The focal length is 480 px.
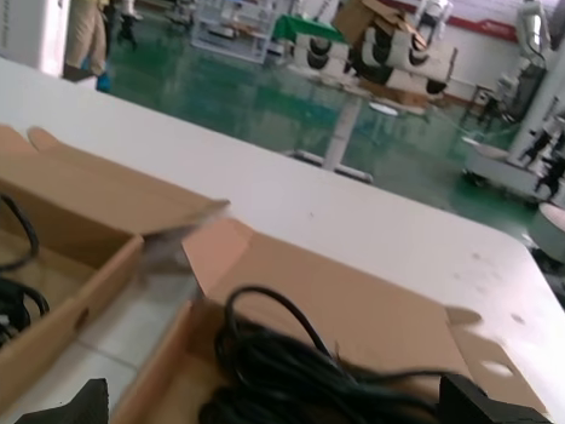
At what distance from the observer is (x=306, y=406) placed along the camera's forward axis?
0.330 meters

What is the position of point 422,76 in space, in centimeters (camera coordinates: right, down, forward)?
(51.6, -49.9, 175.5)

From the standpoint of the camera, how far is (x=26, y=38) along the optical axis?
2.092 meters

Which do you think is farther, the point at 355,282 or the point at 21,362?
the point at 355,282

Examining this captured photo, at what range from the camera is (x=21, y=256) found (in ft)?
1.416

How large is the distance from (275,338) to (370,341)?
8.8 cm

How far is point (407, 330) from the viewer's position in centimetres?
41.3

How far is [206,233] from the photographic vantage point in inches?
17.72

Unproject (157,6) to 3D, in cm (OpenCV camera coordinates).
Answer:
(-139.5, -229.8, 513.5)

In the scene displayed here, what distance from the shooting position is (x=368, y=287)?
18.41 inches

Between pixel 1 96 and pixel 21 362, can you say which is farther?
pixel 1 96

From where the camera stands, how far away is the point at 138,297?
436mm

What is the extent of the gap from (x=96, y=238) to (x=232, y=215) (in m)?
0.227

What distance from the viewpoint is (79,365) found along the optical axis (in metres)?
0.344

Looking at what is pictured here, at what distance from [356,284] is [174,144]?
18.74 inches

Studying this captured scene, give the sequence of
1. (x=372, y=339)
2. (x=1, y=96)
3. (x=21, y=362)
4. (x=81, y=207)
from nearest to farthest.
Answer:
(x=21, y=362)
(x=372, y=339)
(x=81, y=207)
(x=1, y=96)

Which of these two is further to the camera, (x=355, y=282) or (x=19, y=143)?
(x=19, y=143)

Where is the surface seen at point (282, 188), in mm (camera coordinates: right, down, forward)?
(-1, -38, 766)

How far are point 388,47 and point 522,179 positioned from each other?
2299 millimetres

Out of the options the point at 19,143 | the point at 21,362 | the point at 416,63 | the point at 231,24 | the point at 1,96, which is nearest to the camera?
the point at 21,362

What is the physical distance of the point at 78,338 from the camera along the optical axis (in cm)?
36.5

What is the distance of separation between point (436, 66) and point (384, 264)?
1334 mm

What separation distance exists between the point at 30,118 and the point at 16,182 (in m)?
0.351
